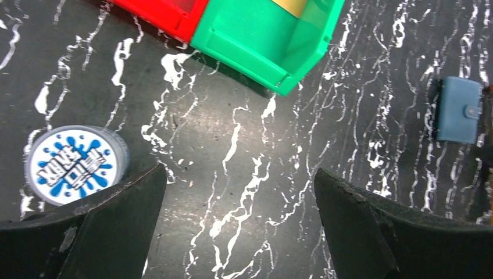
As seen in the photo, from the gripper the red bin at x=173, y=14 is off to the left.
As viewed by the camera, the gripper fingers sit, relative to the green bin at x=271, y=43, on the left.
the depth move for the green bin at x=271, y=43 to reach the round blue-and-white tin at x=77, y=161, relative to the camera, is closer
